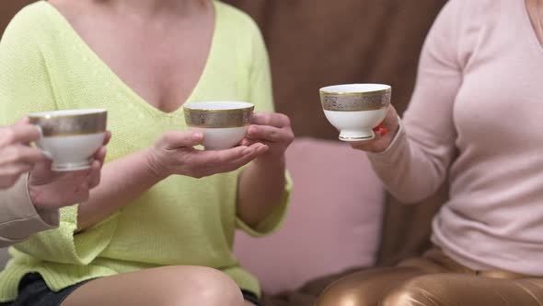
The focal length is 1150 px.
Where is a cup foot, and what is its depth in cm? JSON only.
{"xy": [70, 167], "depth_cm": 141.2}
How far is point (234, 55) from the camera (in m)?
1.849
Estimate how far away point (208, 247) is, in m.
1.774
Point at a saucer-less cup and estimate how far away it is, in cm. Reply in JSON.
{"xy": [71, 136], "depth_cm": 139.6}
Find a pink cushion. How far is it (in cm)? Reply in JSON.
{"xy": [319, 218], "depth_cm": 221.9}
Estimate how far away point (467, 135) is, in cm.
181.6
